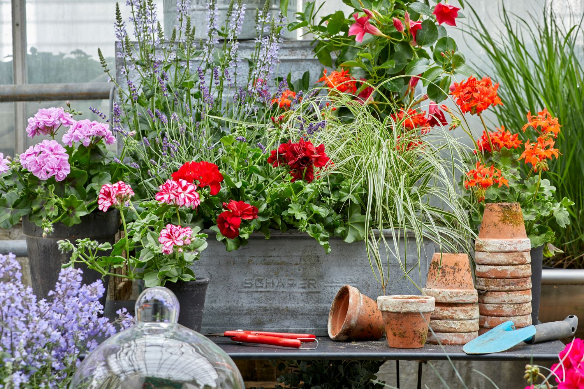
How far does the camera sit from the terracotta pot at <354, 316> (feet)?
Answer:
around 6.6 feet
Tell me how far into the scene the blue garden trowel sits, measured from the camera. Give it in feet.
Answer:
around 6.4 feet
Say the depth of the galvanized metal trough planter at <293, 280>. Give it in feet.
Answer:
around 7.0 feet
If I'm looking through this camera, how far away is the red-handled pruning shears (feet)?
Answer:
around 6.6 feet
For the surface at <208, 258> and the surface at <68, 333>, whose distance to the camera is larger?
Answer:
the surface at <208, 258>
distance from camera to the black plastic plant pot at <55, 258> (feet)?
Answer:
around 6.9 feet
